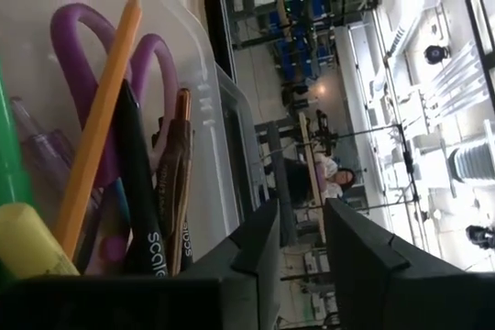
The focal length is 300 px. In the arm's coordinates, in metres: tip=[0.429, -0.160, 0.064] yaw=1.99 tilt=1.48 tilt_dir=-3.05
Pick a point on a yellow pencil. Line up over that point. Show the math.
Yellow pencil: at (76, 197)
Where the gripper would land: (174, 238)
Error right in the image ≈ -0.040 m
Error up in the image ≈ -0.013 m (as if seen from straight overhead; perspective puts the point's pixel above the landing spot)
Image right, in the arm's axes = (cos(yaw), sin(yaw)) = (cos(1.99), sin(1.99)) = (-0.407, 0.913)
Image up, in the arm's axes = (-sin(yaw), cos(yaw)) = (-0.913, -0.407)
Move = error right * image right + error up * image up = -0.040 * (-0.407, 0.913) + (-0.013) * (-0.913, -0.407) = (0.028, -0.031) m
Target = tip + move = (0.429, -0.160) + (0.028, -0.031) = (0.457, -0.191) m
Length of the move = sqrt(0.028^2 + (-0.031)^2) = 0.042 m
Lined up already (within 0.02 m)? 0.042 >= 0.02, so no
